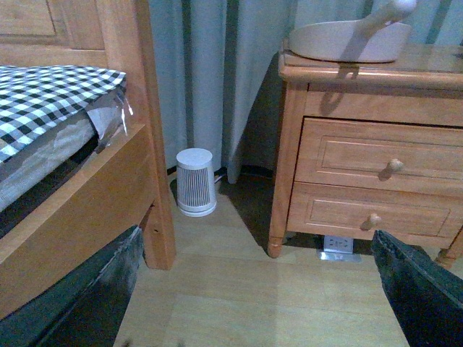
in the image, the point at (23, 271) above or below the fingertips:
Below.
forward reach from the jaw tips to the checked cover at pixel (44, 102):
23.8 cm.
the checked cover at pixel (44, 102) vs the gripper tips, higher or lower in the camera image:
Higher.
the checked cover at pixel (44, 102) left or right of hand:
Left.
